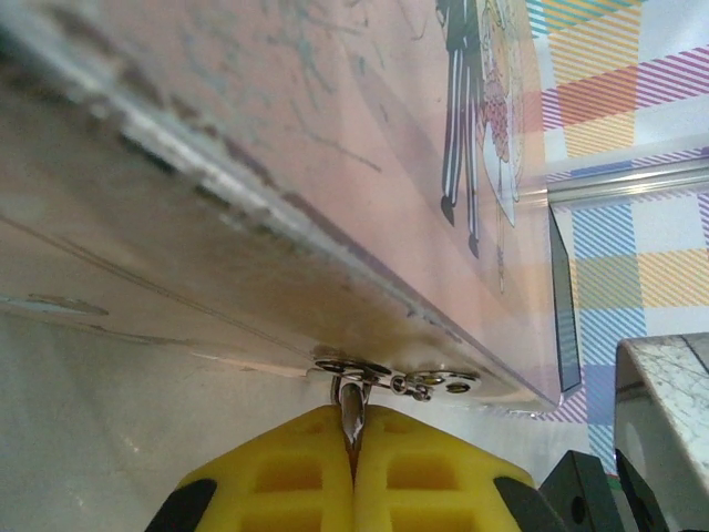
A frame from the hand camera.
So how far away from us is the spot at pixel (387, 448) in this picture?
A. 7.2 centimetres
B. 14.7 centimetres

A

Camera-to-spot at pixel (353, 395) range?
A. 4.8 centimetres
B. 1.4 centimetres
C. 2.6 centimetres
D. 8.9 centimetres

D

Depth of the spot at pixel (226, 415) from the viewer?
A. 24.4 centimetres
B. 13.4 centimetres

B

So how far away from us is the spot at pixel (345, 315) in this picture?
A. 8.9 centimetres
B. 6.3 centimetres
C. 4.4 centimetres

B

